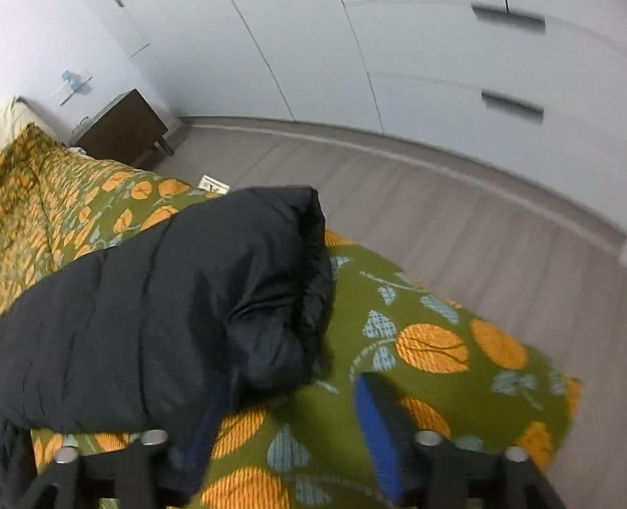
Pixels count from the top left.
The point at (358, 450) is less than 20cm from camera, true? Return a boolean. True
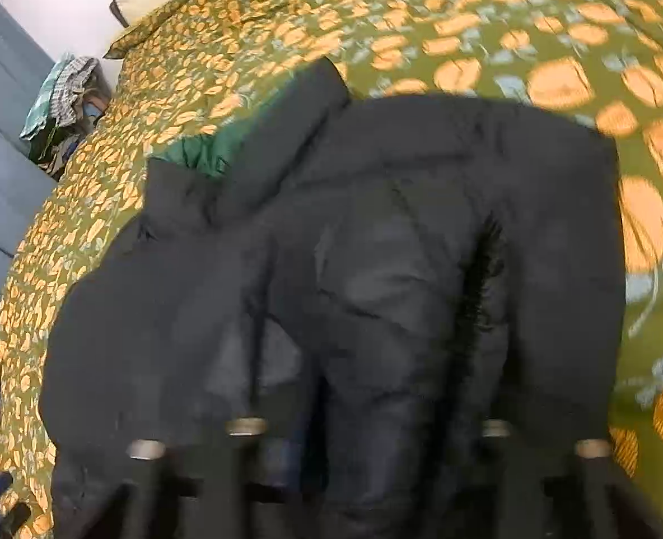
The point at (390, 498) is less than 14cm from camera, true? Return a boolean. True
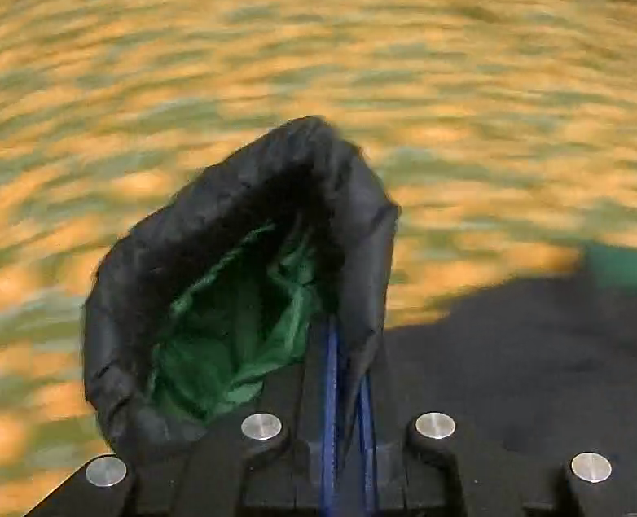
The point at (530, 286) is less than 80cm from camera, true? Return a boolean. True
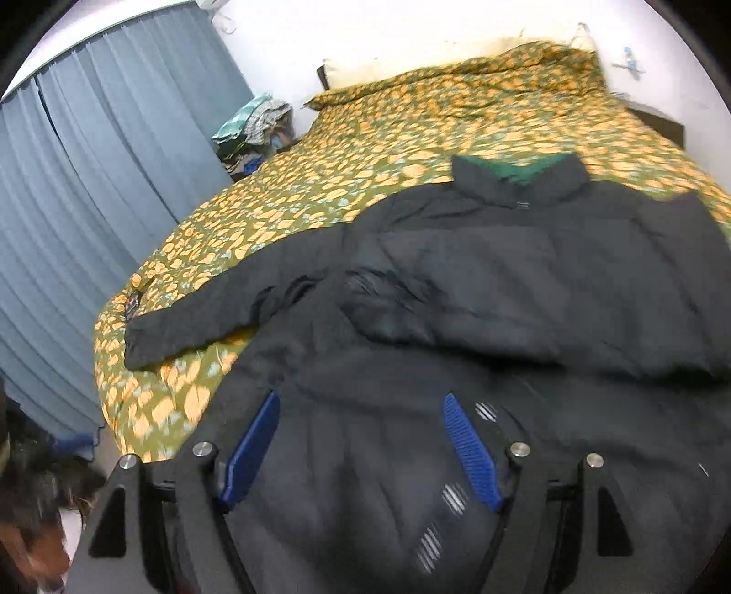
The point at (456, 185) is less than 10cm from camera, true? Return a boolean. False
